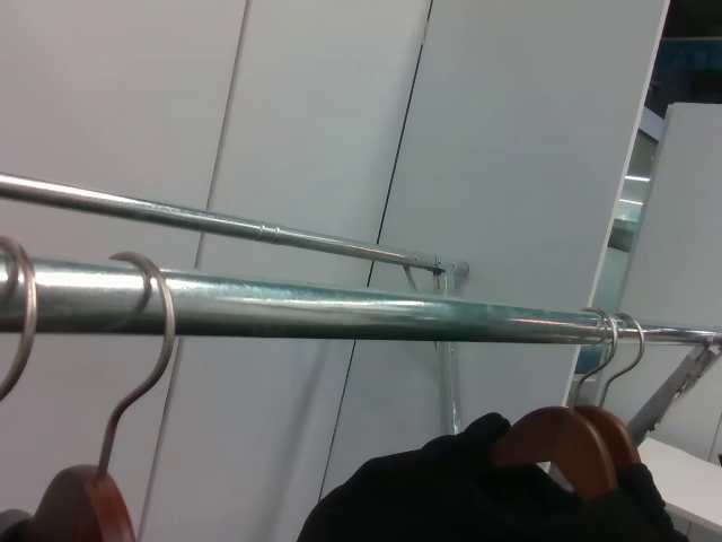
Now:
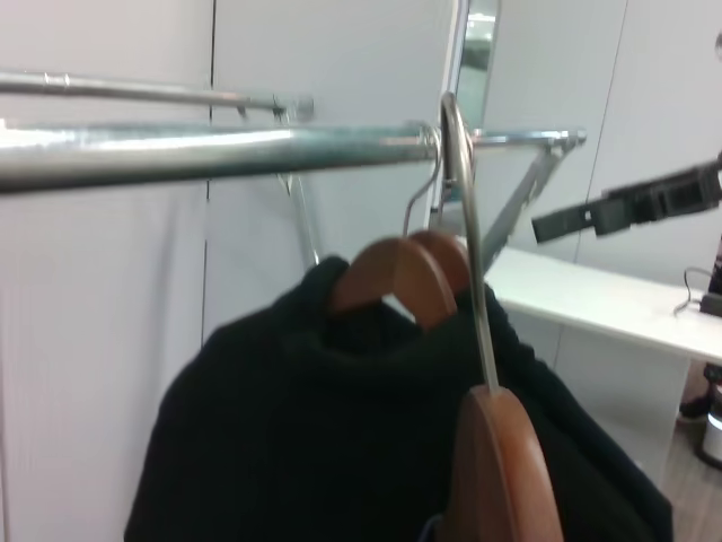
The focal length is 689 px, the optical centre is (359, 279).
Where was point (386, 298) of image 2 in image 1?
[540, 464]
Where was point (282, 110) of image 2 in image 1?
[441, 272]
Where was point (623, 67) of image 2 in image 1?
out of view
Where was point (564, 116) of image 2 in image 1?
[709, 310]
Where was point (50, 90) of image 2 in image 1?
[263, 238]
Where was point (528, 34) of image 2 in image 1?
[675, 226]
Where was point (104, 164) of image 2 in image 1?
[377, 318]
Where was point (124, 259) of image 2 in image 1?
[279, 385]
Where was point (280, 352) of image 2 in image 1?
[437, 497]
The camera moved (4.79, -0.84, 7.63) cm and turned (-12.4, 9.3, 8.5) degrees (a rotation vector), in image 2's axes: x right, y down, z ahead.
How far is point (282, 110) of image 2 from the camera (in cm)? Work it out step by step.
Match in image 1: (441, 272)
Lens distortion: small
Corrected for the turn = (441, 272) rotated by (12.4, -9.3, -8.5) degrees = (316, 117)
Parallax in x = 316 - 282 = 34 px
Pixels from centre = 316 - 359 = -43 px
Depth = (focal length * move right - pixels from centre * move ahead) / parallax = (689 * 4.79 - (-43) * 7.63) / 34 = (3300.31 - (-328.09)) / 34 = 3628.4 / 34 = 106.7 cm
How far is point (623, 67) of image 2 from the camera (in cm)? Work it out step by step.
Match in image 1: out of view, so can't triangulate
Estimated depth: about 224.4 cm
